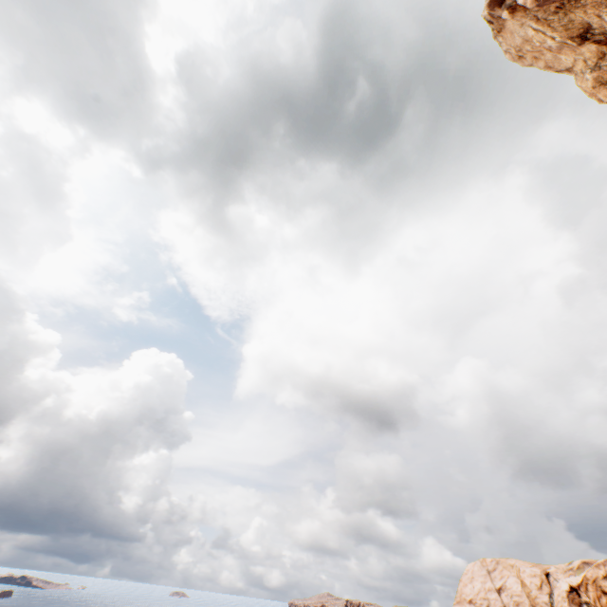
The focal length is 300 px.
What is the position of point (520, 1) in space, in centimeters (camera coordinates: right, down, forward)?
(590, -822, 826)

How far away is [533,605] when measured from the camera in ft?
204

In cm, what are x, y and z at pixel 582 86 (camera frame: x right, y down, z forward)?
(1510, -1172, 1641)

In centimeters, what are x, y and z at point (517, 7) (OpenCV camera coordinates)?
(1013, -1404, 1438)

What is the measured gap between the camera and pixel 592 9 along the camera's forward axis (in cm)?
1229

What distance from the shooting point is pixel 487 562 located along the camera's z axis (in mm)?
76375

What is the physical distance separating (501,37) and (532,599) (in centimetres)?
9597

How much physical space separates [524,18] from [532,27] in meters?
0.91

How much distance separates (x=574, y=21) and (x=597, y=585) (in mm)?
71056

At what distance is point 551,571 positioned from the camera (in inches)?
2495

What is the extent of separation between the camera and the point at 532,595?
63.1 meters

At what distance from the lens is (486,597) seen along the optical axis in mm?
70312

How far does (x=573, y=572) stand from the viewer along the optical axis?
5912 centimetres

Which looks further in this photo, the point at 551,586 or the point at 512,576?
the point at 512,576

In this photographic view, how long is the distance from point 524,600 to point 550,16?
9805cm

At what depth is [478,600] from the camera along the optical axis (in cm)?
7094

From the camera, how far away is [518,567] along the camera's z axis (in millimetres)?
68438

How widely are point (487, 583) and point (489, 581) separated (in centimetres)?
64

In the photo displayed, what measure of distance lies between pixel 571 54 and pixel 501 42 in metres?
4.81
